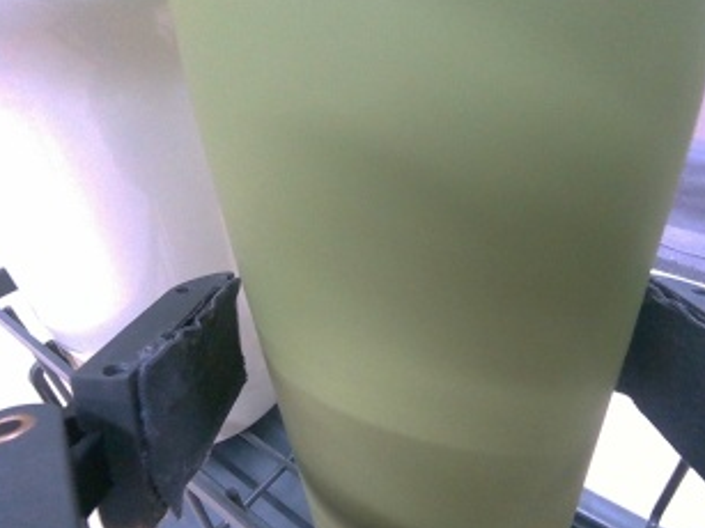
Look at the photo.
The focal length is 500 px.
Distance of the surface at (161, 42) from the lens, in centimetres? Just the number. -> 10.6
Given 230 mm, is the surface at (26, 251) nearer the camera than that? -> Yes.
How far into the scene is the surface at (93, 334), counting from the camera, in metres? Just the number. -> 0.132
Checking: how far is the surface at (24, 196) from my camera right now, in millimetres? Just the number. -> 119
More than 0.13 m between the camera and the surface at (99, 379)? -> No.
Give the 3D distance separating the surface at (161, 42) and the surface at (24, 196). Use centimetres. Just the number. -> 4.9
